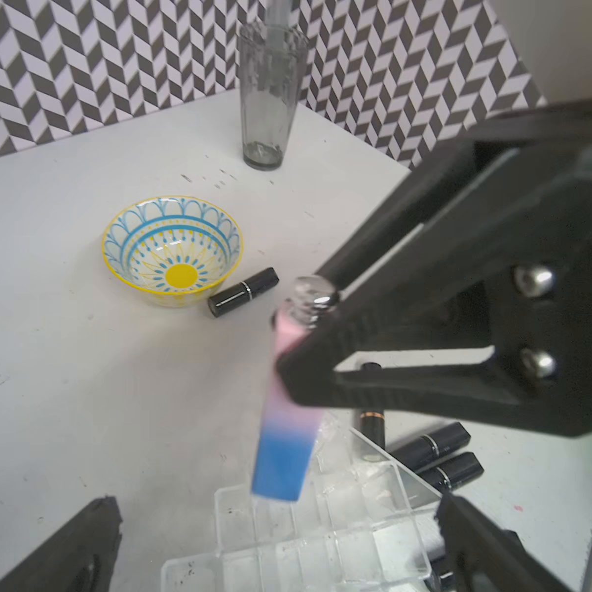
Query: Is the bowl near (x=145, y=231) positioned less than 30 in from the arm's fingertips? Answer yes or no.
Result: Yes
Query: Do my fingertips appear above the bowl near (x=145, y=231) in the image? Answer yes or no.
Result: No
